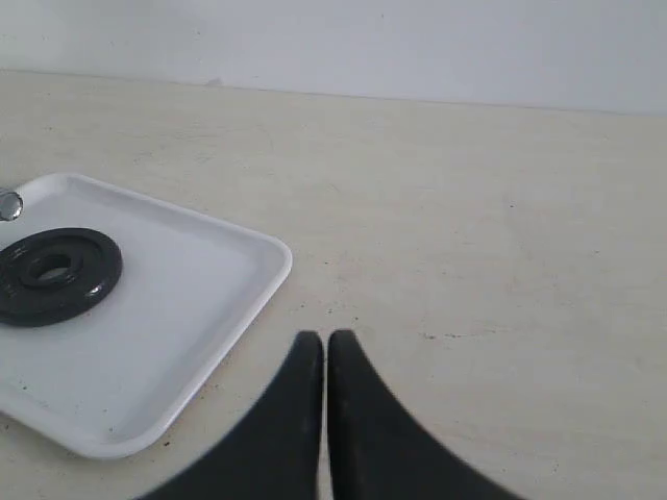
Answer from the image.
Q: How deep is the tray near <178, 345> relative to the fingertips, in the gripper's pointing direction?
A: 18.7 centimetres.
Q: How far left or right should I steer the arm to line up with the tray near <178, 345>?
A: 9.7 centimetres left.
Q: What about the black plate near <54, 274>, within 80 centimetres of the jaw tips?
A: Yes.
